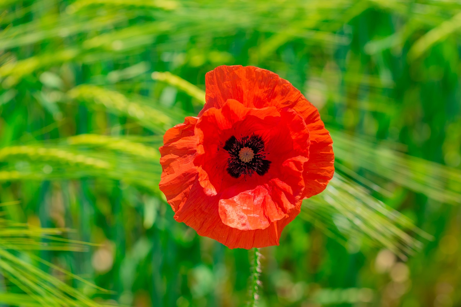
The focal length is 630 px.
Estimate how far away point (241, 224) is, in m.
0.24
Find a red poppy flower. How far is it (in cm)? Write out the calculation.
Location: (245, 158)
Endpoints: (202, 234), (288, 82)
Size in the image = √((288 − 202)² + (234 − 82)²) = 175 px
Real size ≈ 7.1 cm
Depth = focal length × real size / size in the image = 630 × 7.1 / 175 = 25.6 cm
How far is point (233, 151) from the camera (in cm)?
27.2
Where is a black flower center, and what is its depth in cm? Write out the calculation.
Location: (246, 156)
Endpoints: (225, 143), (268, 170)
Size in the image = √((268 − 225)² + (170 − 143)²) = 51 px
Real size ≈ 2.2 cm
Depth = focal length × real size / size in the image = 630 × 2.2 / 51 = 27.2 cm
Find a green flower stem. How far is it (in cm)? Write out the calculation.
Location: (255, 278)
Endpoints: (253, 306), (258, 248)
Size in the image = √((258 − 253)² + (306 − 248)²) = 58 px
Real size ≈ 2.4 cm
Depth = focal length × real size / size in the image = 630 × 2.4 / 58 = 26.1 cm
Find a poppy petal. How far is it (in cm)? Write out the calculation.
Location: (223, 230)
Endpoints: (177, 211), (279, 236)
Size in the image = √((279 − 177)² + (236 − 211)²) = 105 px
Real size ≈ 4.2 cm
Depth = focal length × real size / size in the image = 630 × 4.2 / 105 = 25.2 cm
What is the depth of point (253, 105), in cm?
26.2
